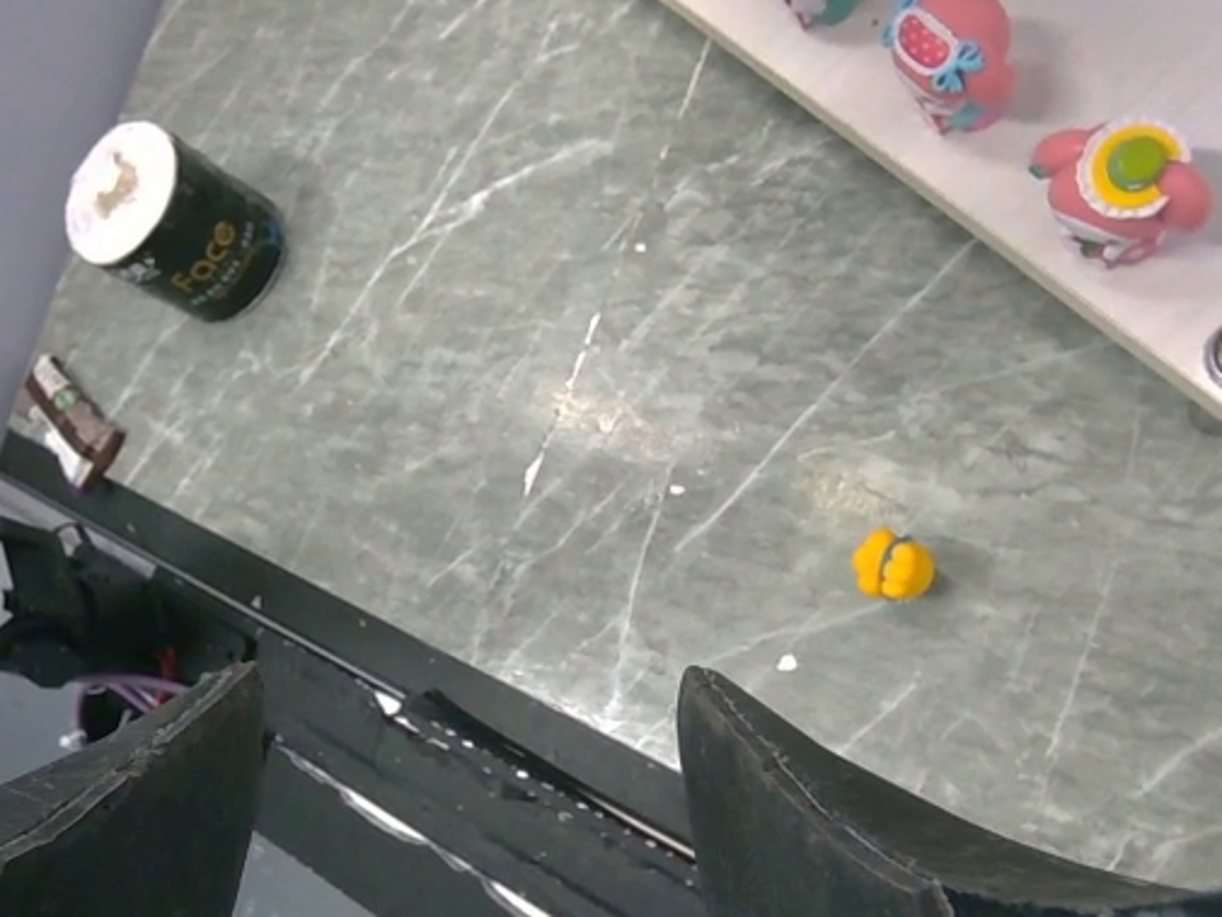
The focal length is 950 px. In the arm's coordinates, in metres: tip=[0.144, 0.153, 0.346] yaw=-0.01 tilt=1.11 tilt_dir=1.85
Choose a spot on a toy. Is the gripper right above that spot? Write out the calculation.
Toy: at (1126, 185)
Spot straight below the gripper: (864, 715)
Gap right in the image ~ 0.113 m
Gap up in the image ~ 0.172 m
Image right, in the arm's axes = (cos(yaw), sin(yaw)) = (cos(-0.01), sin(-0.01)) = (1.000, -0.010)
Image up, in the arm's axes = (-sin(yaw), cos(yaw)) = (0.010, 1.000)
Move = gap right * image right + gap up * image up = 0.113 * (1.000, -0.010) + 0.172 * (0.010, 1.000) = (0.115, 0.171) m
New position = tip + move = (0.144, 0.153) + (0.115, 0.171) = (0.259, 0.324) m
Length of the move = sqrt(0.115**2 + 0.171**2) = 0.206 m
Lined up (within 0.02 m)? 0.206 >= 0.02, so no
